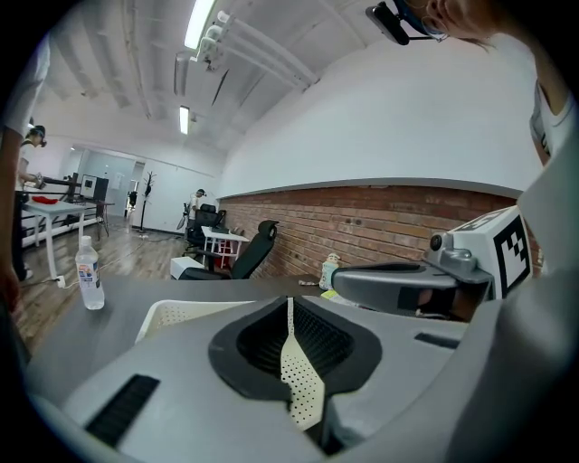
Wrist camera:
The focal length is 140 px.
the box wall at column 180, row 315 distance from lens - 20 centimetres
distance from camera to the spot at pixel column 183, row 304 - 21 centimetres
the spot at pixel column 273, row 207 camera distance - 156 centimetres
nearer to lens (the spot at pixel column 236, row 119 / the spot at pixel column 316, row 212) - the spot at pixel column 316, row 212
depth of the spot at pixel column 171, row 250 - 241 centimetres
